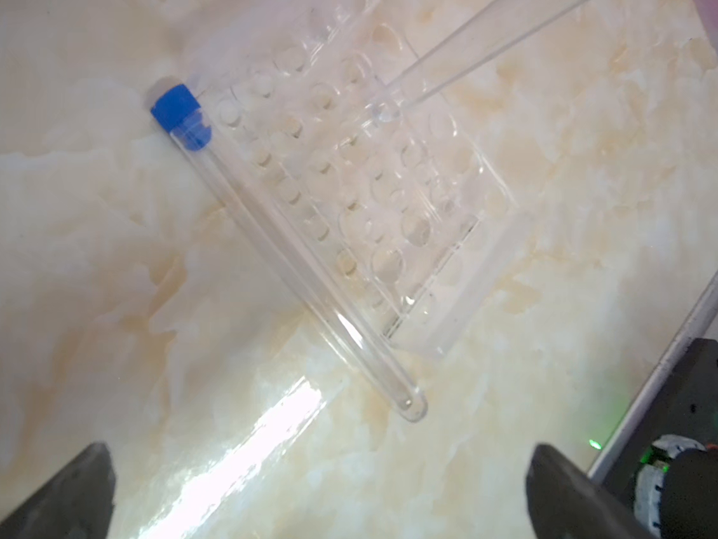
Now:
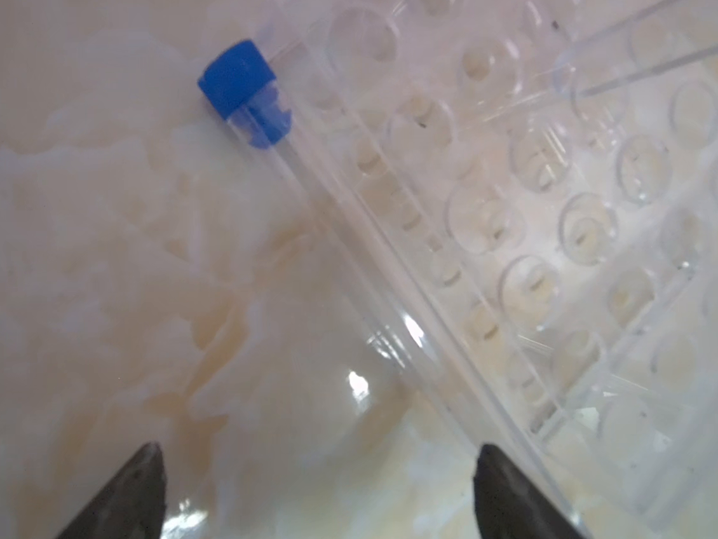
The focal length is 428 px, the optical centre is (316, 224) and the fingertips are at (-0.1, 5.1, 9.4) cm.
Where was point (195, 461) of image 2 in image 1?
[154, 364]
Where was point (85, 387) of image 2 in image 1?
[74, 313]
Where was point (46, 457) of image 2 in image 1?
[46, 363]
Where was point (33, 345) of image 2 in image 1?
[37, 284]
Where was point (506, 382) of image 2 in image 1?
[364, 302]
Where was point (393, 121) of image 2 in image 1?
[278, 135]
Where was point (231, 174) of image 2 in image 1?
[173, 168]
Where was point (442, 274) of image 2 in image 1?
[317, 232]
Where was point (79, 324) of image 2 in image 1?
[69, 269]
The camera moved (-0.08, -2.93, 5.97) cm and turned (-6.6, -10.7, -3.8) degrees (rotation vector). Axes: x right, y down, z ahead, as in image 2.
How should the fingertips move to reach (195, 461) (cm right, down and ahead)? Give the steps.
Same point in image 1: (154, 364)
Lens distortion: small
Without the rotation = (154, 364) rotated by (6.6, 10.7, 3.8) degrees = (237, 298)
Parallax in y = 298 - 461 = -163 px
Pixels from centre = 298 - 224 = 74 px
Depth = (focal length * move down - pixels from centre * move ahead) / parallax = (428 * (-2.93) - 74 * 5.97) / (-163) = (-1254.04 - 441.78) / (-163) = -1695.82 / (-163) = 10.4 cm
Right of the camera ≈ -2.9 cm
Down from the camera ≈ 5.4 cm
From the fingertips = (right, down, depth) - fingertips = (-2.9, 5.4, 10.4) - (-0.1, 5.1, 9.4) = (-2.8, 0.3, 1.0) cm
Between the fingers? maybe
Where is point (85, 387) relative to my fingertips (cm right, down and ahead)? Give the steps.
Same point in image 1: (74, 313)
Lens distortion: small
Without the rotation = (74, 313) rotated by (6.6, 10.7, 3.8) degrees = (170, 245)
Parallax in y = 245 - 387 = -142 px
Pixels from centre = 245 - 224 = 21 px
Depth = (focal length * move down - pixels from centre * move ahead) / parallax = (428 * (-2.93) - 21 * 5.97) / (-142) = (-1254.04 - 125.37) / (-142) = -1379.41 / (-142) = 9.7 cm
Right of the camera ≈ -5.2 cm
Down from the camera ≈ 3.5 cm
From the fingertips = (right, down, depth) - fingertips = (-5.2, 3.5, 9.7) - (-0.1, 5.1, 9.4) = (-5.1, -1.6, 0.3) cm
Between the fingers? no
